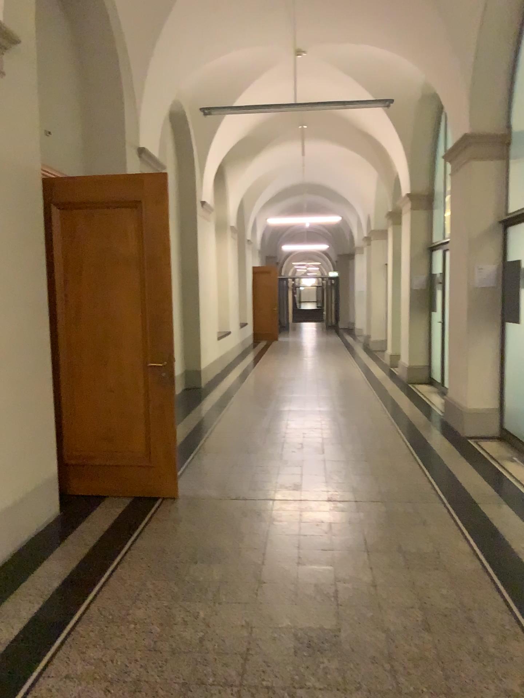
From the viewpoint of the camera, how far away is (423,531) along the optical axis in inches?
144

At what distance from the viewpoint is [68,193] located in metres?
4.23

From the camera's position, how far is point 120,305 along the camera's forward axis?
4246mm

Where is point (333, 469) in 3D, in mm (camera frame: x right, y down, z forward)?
(583, 1019, 4852)

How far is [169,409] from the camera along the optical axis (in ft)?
14.0

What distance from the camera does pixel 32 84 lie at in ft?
11.7

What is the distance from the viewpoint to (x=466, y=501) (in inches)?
162

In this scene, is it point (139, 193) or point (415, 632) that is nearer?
point (415, 632)

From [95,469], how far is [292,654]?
241cm

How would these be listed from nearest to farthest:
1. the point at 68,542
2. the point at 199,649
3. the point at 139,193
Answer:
the point at 199,649, the point at 68,542, the point at 139,193

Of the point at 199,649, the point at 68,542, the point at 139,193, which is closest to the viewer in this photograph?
the point at 199,649

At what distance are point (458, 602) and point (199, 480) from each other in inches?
93.8

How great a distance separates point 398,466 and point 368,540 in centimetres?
143

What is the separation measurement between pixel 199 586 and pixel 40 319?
1.95 meters

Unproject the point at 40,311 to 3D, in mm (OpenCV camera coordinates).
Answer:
(-1436, -234, 3760)

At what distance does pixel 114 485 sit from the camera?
4.36 meters

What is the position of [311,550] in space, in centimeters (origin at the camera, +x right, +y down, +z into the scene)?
(28, 119, 338)

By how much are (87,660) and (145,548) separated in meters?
1.04

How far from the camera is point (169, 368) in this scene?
4277 millimetres

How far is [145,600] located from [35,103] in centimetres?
301

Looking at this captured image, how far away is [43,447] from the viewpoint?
3.80 m

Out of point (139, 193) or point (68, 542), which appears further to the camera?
point (139, 193)
